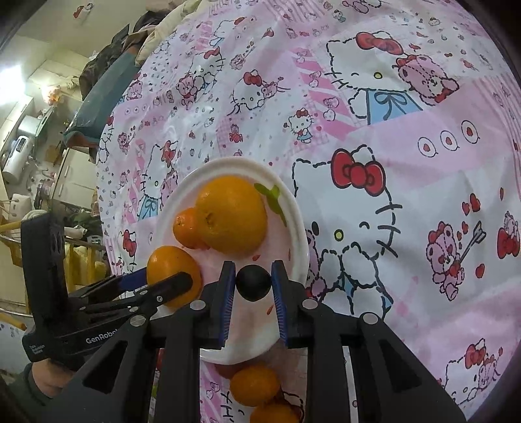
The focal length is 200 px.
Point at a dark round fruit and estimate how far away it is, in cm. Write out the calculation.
Pixel: (252, 279)
Edges: (240, 294), (265, 270)
Apparent span = sqrt((265 - 240)^2 + (294 - 270)^2) = 35 px
Physical span ≈ 2.1 cm
Distance = focal length * physical span / apparent span = 200 * 2.1 / 35 = 12.0 cm
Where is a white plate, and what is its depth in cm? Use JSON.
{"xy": [254, 329], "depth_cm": 14.6}
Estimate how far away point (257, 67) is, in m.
0.196
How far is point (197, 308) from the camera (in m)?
0.074
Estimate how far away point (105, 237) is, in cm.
37.7
